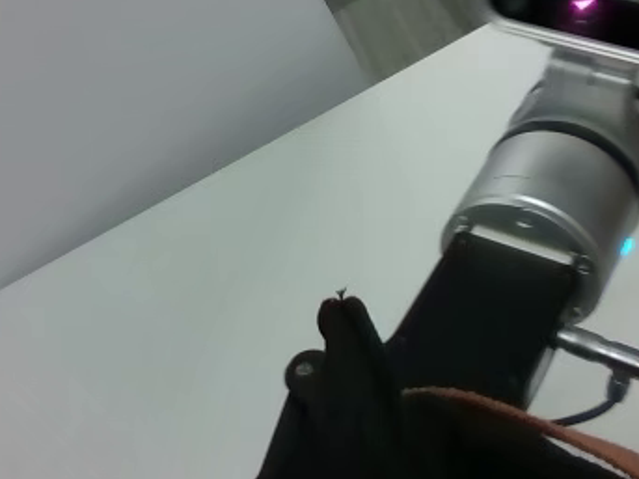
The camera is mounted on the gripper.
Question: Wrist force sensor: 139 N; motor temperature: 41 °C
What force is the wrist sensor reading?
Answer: The wrist force sensor reads 139 N.

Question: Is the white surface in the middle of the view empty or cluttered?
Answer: Empty

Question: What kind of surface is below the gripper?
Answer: A plain, smooth white surface

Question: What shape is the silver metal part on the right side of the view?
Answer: Cylindrical

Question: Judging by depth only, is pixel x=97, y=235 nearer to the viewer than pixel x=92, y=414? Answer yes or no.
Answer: No

